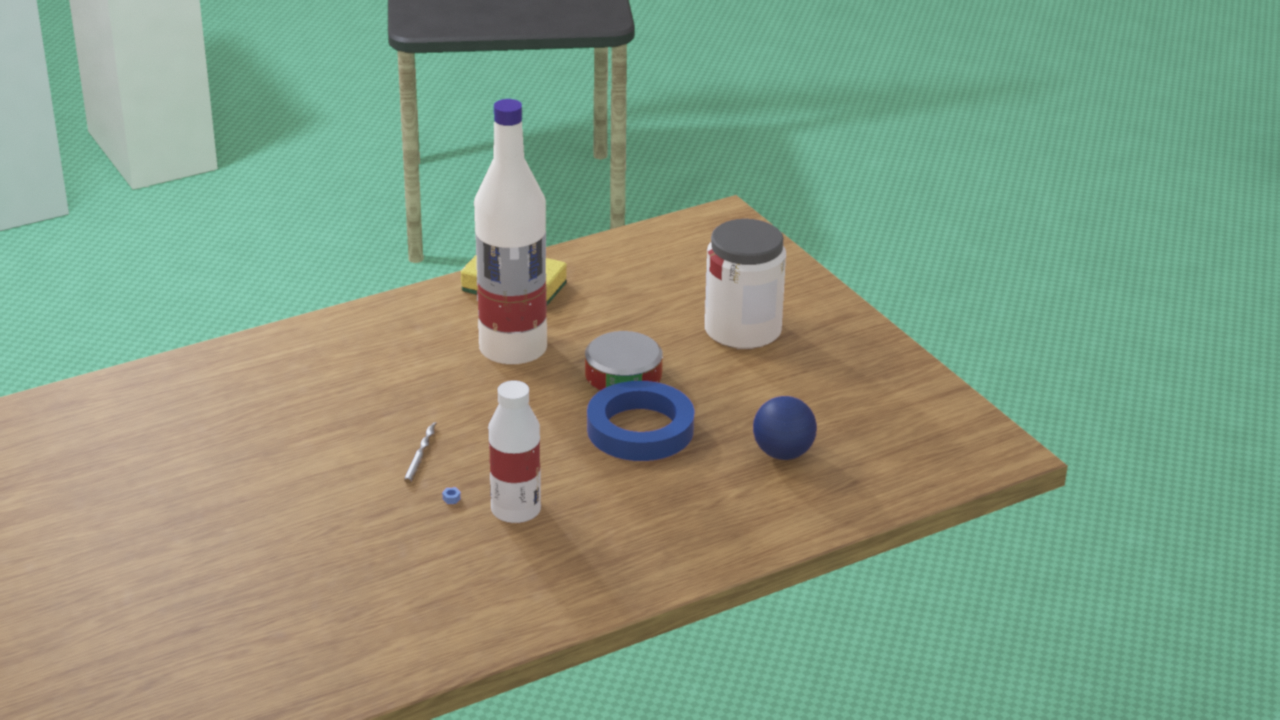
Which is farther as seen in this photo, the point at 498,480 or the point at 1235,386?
the point at 1235,386

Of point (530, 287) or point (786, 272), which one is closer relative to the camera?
point (530, 287)

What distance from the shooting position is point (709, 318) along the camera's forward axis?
2436 millimetres

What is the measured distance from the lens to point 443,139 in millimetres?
4468

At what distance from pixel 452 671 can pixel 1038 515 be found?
1.67 meters

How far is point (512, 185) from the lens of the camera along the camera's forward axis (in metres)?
2.29

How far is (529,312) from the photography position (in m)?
2.37

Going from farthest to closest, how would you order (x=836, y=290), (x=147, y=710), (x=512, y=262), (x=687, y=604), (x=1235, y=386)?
(x=1235, y=386) → (x=836, y=290) → (x=512, y=262) → (x=687, y=604) → (x=147, y=710)

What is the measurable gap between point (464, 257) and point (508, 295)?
1.74m

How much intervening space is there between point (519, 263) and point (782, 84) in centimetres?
245.8

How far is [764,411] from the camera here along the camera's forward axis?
7.329 feet

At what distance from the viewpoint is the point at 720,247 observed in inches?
93.60

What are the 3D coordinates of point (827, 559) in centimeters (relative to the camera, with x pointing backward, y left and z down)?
(-214.1, -18.5, 19.7)

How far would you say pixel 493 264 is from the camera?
233.7cm

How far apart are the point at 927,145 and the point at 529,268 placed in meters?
2.27

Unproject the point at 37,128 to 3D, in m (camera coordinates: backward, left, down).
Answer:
(-4.063, 1.130, -0.434)

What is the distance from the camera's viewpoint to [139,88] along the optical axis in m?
4.17
